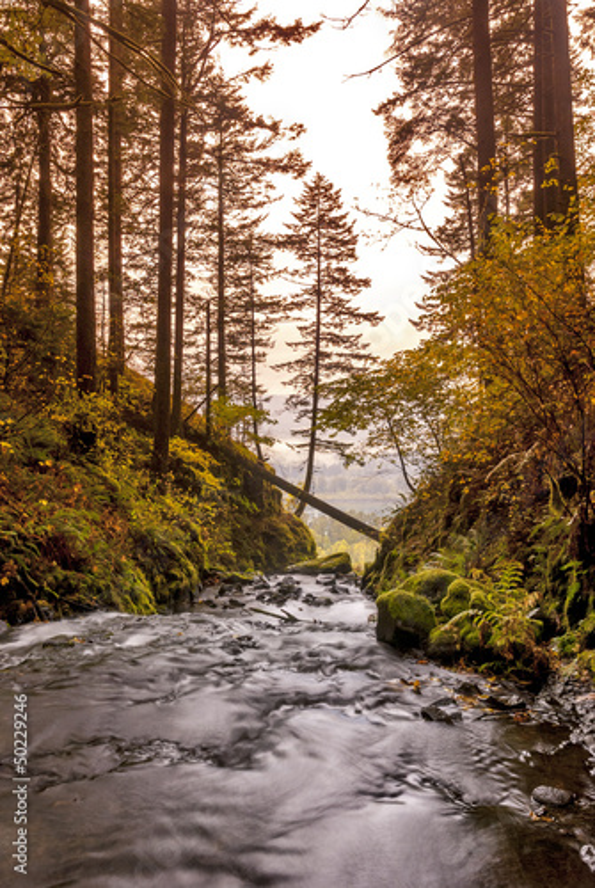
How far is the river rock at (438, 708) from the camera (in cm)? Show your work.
Edges: (420, 712), (461, 712)
Physical size ≈ 34.6 cm
Size in the image = 461 − 420 = 41 px
Focal length ≈ 500 px
Distance = focal length × physical size / size in the image = 500 × 34.6 / 41 = 422.0 cm
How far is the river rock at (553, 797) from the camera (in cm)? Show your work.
Edges: (531, 792), (573, 801)
Physical size ≈ 24.6 cm
Size in the image = √((573 − 531)² + (801 − 792)²) = 43 px
Distance = focal length × physical size / size in the image = 500 × 24.6 / 43 = 286.0 cm
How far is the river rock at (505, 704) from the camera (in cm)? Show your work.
Edges: (484, 702), (525, 702)
Physical size ≈ 34.7 cm
Size in the image = 525 − 484 = 41 px
Distance = focal length × physical size / size in the image = 500 × 34.7 / 41 = 423.2 cm
